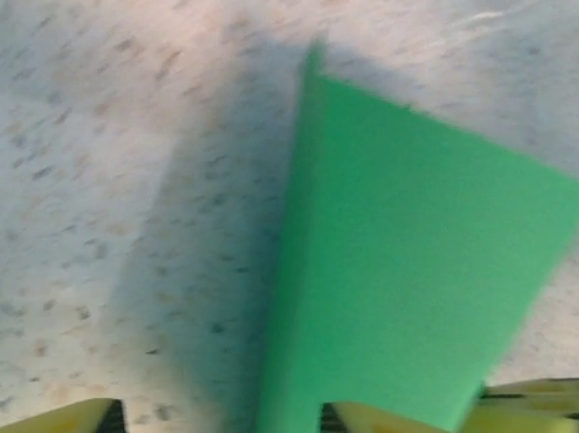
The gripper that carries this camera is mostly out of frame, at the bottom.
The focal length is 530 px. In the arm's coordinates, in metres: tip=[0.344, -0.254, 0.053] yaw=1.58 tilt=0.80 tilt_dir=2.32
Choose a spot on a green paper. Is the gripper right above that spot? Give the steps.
Green paper: at (420, 273)
Where the gripper would land: (116, 377)
Offset right in the image ≈ 0.055 m
Offset up in the image ≈ 0.025 m
Image right, in the arm's axes = (cos(yaw), sin(yaw)) = (cos(1.58), sin(1.58)) = (-0.009, 1.000)
Image up, in the arm's axes = (-sin(yaw), cos(yaw)) = (-1.000, -0.009)
Move = offset right × image right + offset up × image up = 0.055 × (-0.009, 1.000) + 0.025 × (-1.000, -0.009) = (-0.025, 0.055) m
Target = tip + move = (0.344, -0.254) + (-0.025, 0.055) = (0.319, -0.199) m
Distance to move = √((-0.025)² + 0.055²) = 0.060 m
Lined up (within 0.02 m)? 0.060 ≥ 0.02, so no
